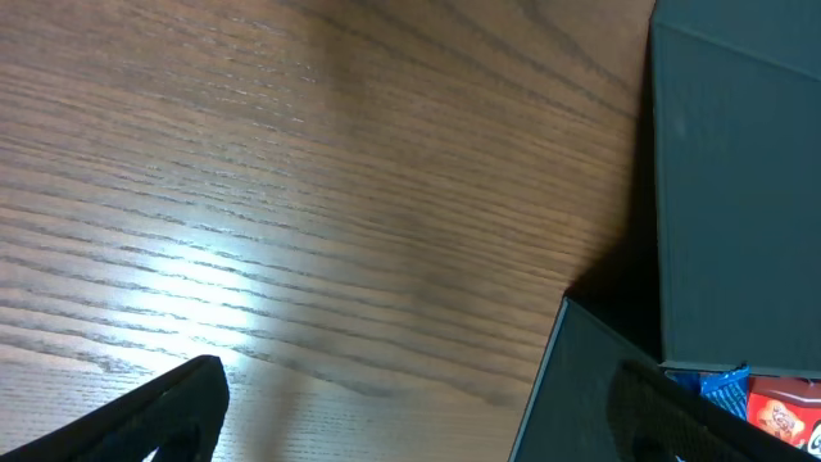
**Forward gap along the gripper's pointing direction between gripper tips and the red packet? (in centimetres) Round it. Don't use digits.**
ten centimetres

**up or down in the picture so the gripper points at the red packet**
down

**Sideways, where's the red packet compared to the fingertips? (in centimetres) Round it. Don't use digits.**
twenty-two centimetres to the right

